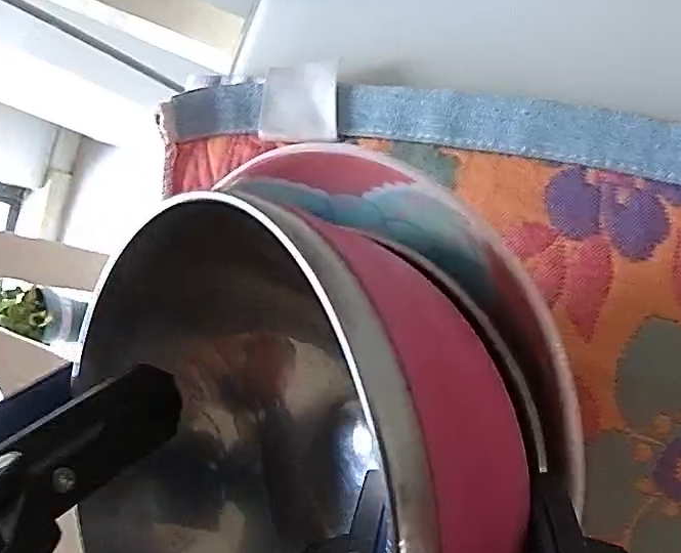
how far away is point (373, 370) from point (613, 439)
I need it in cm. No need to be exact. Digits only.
10
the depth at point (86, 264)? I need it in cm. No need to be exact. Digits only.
34
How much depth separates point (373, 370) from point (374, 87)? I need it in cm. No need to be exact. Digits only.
13
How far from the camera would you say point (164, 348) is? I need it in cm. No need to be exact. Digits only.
16
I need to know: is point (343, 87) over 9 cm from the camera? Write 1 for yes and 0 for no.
1
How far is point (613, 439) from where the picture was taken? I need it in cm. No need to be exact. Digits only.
16
